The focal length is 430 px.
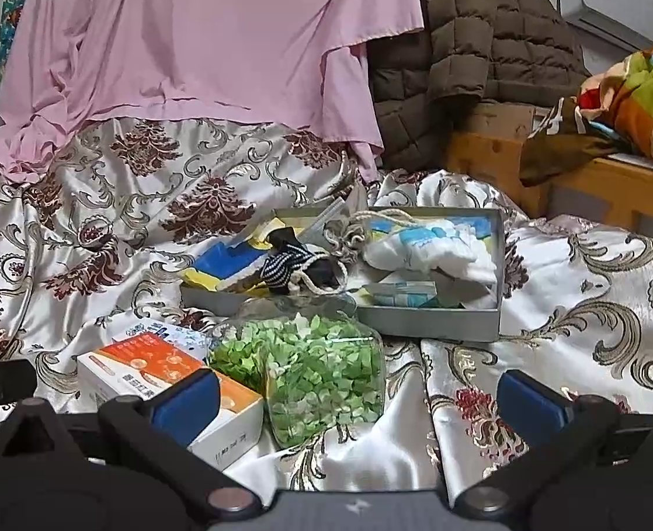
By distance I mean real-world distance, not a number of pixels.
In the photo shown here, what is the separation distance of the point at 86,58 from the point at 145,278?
884 mm

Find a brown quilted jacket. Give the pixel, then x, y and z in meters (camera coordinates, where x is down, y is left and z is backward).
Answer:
[477,38], at (-0.461, -0.297, -0.753)

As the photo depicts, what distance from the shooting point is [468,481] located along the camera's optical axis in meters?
0.23

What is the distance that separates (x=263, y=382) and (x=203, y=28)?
1099mm

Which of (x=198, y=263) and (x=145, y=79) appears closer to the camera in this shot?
(x=198, y=263)

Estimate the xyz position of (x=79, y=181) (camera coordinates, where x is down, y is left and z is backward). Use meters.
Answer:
(-0.151, 0.454, -0.690)

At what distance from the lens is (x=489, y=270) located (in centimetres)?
37.7

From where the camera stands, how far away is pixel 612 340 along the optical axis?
0.32 m

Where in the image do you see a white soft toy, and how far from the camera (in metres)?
(430, 252), 0.356 metres

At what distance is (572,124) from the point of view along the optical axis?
54.2 cm

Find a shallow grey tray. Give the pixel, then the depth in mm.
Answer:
[430, 325], 377 mm

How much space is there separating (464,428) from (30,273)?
1.578 ft

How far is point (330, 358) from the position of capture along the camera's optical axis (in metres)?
0.30

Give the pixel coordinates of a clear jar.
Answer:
(319,371)

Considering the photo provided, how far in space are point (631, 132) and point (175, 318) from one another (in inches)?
24.15

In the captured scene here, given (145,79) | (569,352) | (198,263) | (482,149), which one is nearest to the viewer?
(569,352)

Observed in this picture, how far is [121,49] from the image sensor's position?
3.351 ft

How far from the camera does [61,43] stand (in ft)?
3.21

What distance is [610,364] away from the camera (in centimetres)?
31.0

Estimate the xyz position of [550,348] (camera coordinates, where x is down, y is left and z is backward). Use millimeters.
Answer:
(78, -209, -363)

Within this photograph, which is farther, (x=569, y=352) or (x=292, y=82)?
(x=292, y=82)
